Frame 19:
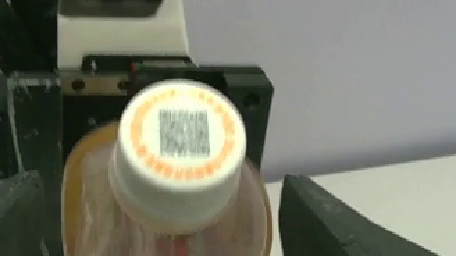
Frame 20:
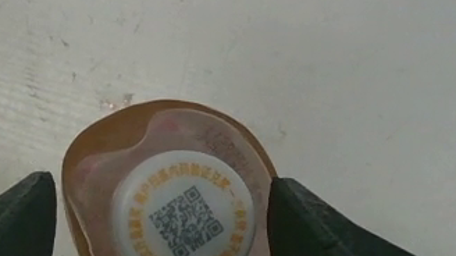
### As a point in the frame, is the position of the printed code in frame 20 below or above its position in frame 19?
below

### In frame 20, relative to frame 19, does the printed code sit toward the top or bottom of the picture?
bottom

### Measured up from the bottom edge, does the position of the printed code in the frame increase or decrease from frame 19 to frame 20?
decrease

